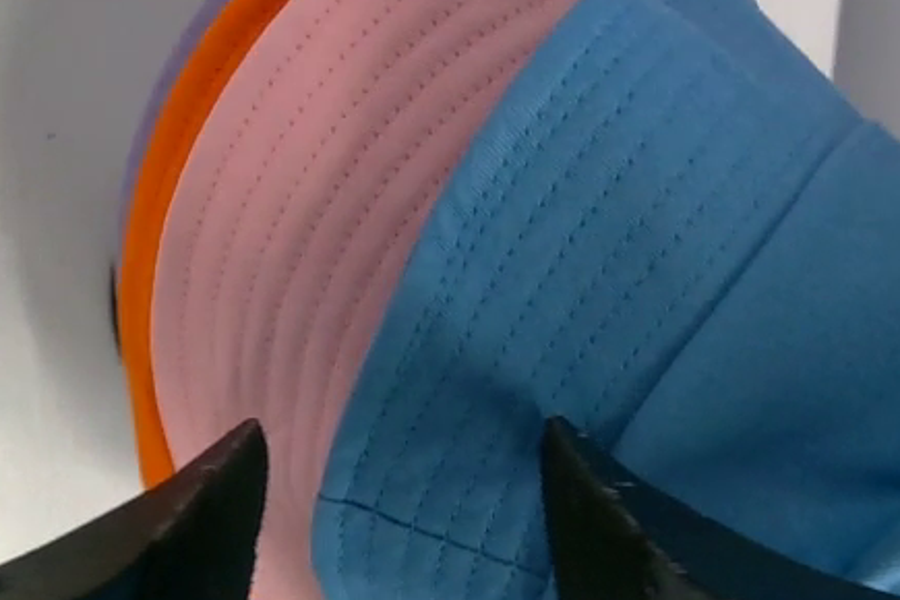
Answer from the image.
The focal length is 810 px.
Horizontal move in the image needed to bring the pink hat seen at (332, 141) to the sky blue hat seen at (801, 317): right.
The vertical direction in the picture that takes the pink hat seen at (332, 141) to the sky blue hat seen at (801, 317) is down.
